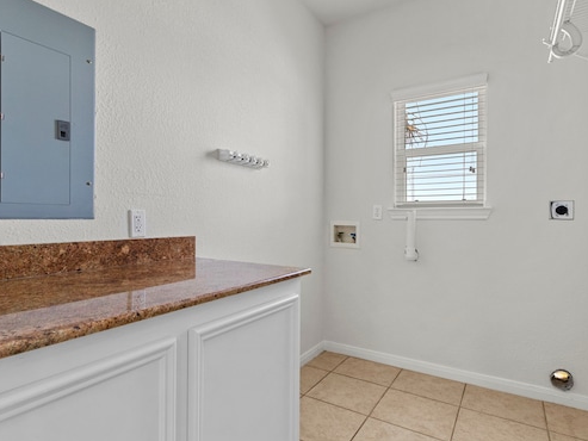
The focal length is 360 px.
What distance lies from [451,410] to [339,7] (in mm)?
2770

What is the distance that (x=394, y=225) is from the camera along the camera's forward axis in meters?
2.65

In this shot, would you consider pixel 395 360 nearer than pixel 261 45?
No

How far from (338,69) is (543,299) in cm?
211

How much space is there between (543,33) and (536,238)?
1.22 meters

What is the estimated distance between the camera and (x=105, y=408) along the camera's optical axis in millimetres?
697

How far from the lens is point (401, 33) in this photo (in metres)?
2.63

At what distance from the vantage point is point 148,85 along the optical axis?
149 cm

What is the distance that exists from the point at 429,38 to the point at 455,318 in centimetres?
192

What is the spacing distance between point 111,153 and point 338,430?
171cm

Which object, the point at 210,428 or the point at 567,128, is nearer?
the point at 210,428

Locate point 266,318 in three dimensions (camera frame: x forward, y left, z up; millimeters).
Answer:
(1152, 91, -314)

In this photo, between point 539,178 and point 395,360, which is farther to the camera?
point 395,360

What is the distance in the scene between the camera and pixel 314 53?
9.16 feet

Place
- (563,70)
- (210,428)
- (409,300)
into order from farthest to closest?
(409,300) > (563,70) > (210,428)

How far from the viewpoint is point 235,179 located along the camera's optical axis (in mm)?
1979

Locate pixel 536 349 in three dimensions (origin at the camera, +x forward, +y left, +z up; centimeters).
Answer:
(229, -145, -78)

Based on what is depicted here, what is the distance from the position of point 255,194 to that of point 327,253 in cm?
102

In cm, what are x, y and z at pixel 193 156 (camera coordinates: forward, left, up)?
(171, 49, 31)

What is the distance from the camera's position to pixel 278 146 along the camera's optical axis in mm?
2372

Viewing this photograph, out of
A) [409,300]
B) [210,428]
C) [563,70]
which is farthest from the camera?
[409,300]

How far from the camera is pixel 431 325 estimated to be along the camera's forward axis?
2.57 meters

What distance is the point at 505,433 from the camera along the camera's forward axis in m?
1.91
